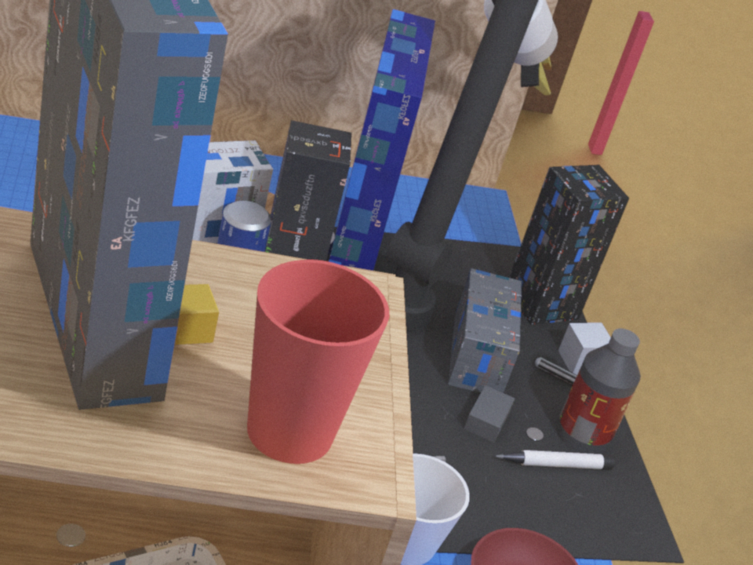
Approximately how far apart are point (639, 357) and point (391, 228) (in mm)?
1411

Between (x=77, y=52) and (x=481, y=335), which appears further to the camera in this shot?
(x=481, y=335)

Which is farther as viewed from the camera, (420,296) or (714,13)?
(714,13)

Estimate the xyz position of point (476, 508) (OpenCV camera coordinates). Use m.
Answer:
(0.102, 0.231, 1.304)

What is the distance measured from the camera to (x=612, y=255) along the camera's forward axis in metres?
3.25

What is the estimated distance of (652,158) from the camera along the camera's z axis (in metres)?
3.72

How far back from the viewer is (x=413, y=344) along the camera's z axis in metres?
1.49

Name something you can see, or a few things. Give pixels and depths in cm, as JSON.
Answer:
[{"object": "box", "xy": [309, 191], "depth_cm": 137.4}]

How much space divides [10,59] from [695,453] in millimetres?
1669

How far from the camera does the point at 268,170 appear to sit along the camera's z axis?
4.626 ft

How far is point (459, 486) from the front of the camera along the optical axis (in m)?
1.22

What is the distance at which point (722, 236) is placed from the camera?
3.45 m

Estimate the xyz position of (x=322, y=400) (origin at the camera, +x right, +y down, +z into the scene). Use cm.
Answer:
(-3.3, 7.3, 79.4)

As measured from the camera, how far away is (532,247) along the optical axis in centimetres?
155.6

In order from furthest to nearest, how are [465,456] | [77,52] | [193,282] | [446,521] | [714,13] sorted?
1. [714,13]
2. [465,456]
3. [446,521]
4. [193,282]
5. [77,52]

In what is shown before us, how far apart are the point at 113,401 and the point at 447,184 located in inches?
26.04

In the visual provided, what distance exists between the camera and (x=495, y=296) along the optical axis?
4.849 ft

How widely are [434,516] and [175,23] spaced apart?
27.43 inches
